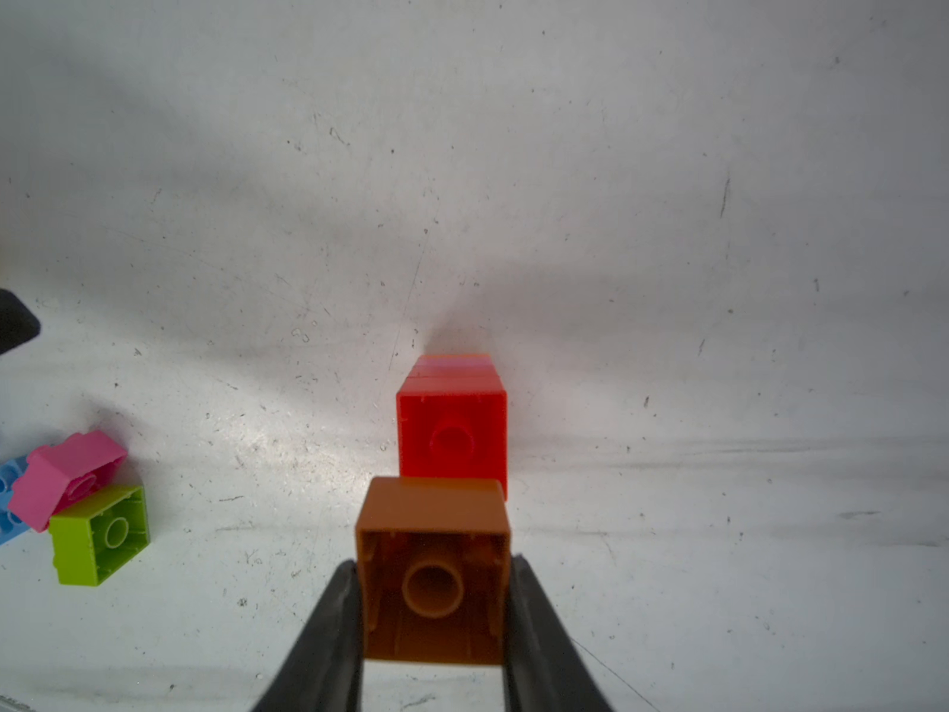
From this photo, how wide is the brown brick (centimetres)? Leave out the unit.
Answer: 3.2
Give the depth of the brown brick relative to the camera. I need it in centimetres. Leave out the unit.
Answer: 8.9
